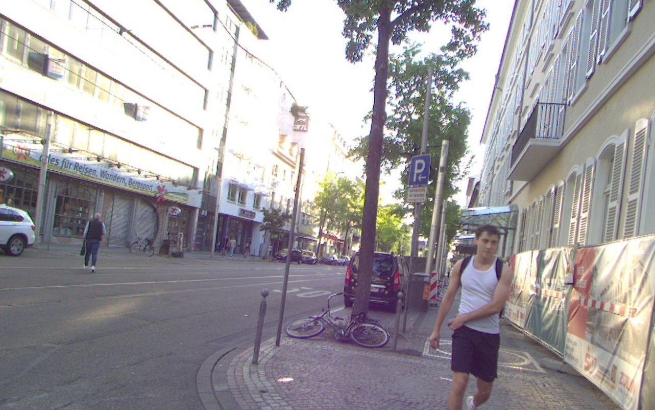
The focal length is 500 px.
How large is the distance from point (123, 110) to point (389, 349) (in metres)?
28.2

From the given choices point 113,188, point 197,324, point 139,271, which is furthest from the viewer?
point 113,188

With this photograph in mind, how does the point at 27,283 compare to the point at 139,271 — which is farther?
the point at 139,271

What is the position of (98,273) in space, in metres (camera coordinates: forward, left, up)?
(15.13, 6.99, -2.01)

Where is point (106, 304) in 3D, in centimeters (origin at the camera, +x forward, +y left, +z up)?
(942, 422, -183)

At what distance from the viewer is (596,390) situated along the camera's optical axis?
265 inches

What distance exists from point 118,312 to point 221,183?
37.9 metres

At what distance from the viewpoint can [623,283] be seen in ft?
19.3

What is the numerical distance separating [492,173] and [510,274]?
3865 centimetres

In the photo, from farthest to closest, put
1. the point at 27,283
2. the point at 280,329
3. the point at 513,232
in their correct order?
the point at 513,232 → the point at 27,283 → the point at 280,329

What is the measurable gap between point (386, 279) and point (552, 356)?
6.28m

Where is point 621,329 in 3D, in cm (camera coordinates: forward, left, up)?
(572, -336, -137)

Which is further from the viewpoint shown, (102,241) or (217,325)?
(102,241)

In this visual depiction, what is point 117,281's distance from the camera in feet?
44.9

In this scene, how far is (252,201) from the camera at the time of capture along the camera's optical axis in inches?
2075

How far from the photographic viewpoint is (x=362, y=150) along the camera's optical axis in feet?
87.2

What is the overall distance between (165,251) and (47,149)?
982cm

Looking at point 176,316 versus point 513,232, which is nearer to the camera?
point 176,316

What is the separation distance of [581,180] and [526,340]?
3.57 meters

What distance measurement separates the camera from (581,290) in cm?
760

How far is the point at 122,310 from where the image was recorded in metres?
9.05

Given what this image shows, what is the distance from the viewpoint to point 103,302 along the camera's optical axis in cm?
955

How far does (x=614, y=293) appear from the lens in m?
6.12
